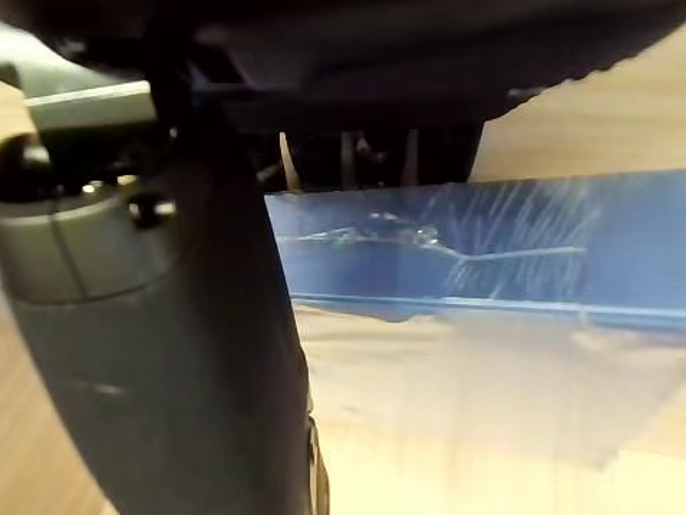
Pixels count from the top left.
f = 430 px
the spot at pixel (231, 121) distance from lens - 67mm
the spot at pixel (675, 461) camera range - 287mm
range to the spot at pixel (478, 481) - 300mm
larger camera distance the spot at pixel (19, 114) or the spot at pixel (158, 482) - the spot at pixel (19, 114)
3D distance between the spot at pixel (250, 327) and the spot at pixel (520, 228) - 71mm
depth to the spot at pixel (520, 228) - 104mm
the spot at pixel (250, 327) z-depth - 61mm
